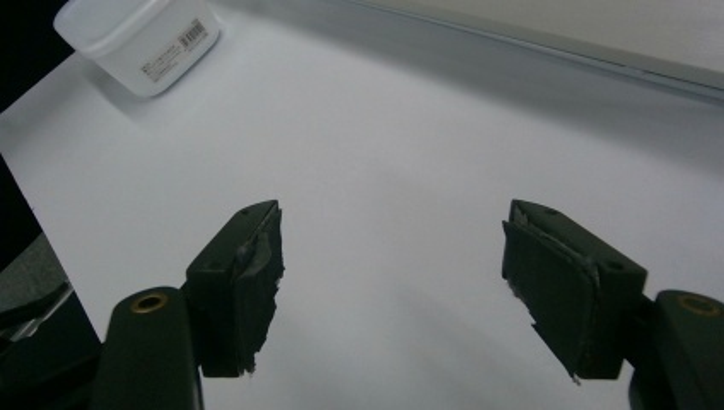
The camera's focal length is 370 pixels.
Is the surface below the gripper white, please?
Yes, it is white.

Roughly how far is the white container near (135, 40) from the spot at pixel (38, 303) in the actual scene?
Approximately 1300 mm

How far back from the lens is the white container near (135, 40)?
Approximately 300 mm

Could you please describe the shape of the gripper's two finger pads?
They are blocky and roughly rectangular, with ragged edges on their inner faces.

What's the camera's distance to the spot at pixel (147, 265)?
Approximately 252 mm

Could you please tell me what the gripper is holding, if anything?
Nothing; it is empty.

If you measured straight from the spot at pixel (275, 181) to the spot at pixel (147, 265) with a ruler, what would you get?
Approximately 105 mm

